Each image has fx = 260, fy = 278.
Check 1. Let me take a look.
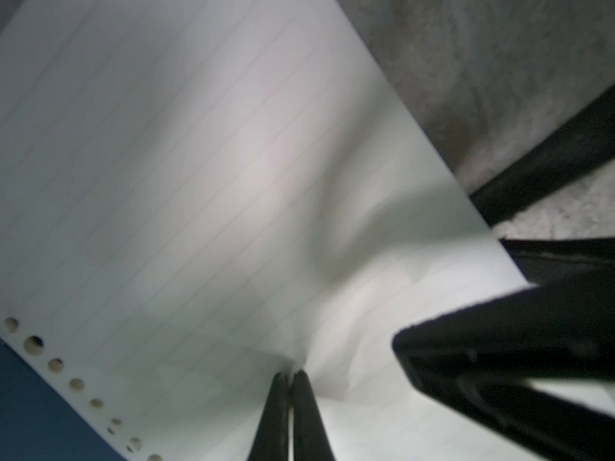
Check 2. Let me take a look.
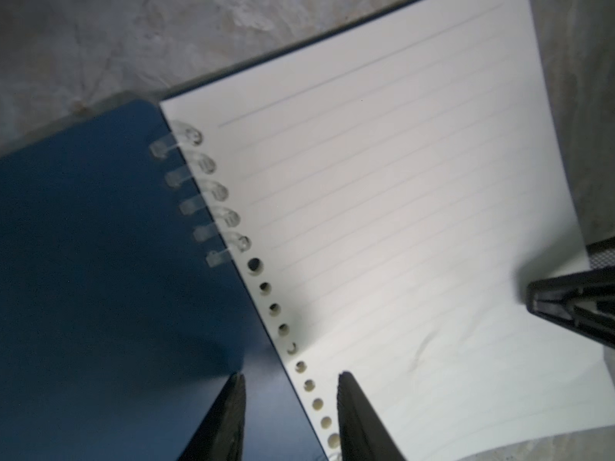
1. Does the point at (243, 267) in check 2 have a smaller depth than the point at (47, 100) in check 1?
Nope.
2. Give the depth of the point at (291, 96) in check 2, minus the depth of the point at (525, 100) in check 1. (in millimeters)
21 millimeters.
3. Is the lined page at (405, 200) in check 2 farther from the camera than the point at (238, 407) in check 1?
Yep.
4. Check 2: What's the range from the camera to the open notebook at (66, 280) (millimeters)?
88 millimeters.
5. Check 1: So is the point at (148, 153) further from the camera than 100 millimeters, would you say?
Nope.
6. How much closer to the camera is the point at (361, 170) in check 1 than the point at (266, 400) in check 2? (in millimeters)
42 millimeters.
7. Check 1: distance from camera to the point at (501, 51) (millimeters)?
76 millimeters.
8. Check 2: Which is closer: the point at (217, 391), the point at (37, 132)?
The point at (37, 132).
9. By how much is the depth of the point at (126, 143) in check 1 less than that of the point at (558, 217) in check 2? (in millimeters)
77 millimeters.
